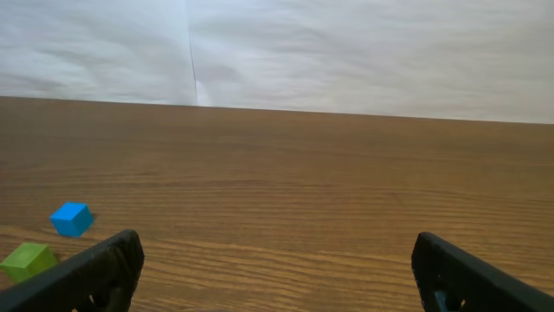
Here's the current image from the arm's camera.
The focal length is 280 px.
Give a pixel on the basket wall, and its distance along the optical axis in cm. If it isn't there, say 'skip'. skip
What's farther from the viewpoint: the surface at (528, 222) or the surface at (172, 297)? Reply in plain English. Ranking the surface at (528, 222) and the surface at (172, 297) by depth, the farther comes out as the surface at (528, 222).
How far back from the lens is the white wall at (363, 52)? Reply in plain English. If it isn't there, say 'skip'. From where the picture was taken, the white wall at (363, 52) is about 55.3 cm away.
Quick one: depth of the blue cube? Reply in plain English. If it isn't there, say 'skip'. The estimated depth of the blue cube from the camera is 30.8 cm.
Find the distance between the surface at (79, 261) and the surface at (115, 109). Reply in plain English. In the real scene, the surface at (79, 261) and the surface at (115, 109) are separated by 64.4 cm, point to point.
